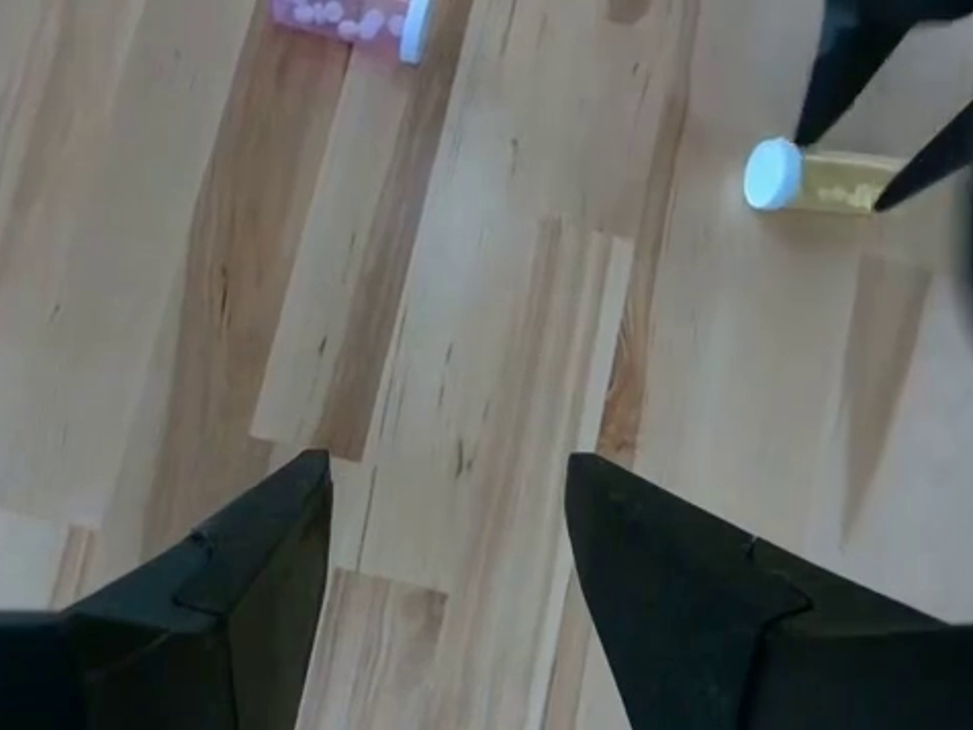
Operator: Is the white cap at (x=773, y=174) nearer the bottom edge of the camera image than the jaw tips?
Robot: No.
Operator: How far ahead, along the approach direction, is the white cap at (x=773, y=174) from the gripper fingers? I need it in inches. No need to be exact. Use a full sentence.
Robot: The approach-axis offset between the TCP and the white cap at (x=773, y=174) is 7 in.
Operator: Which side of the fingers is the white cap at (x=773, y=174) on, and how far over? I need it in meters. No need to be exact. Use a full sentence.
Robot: Compared with the fingertips, the white cap at (x=773, y=174) sits off to the side by 0.14 m to the right.
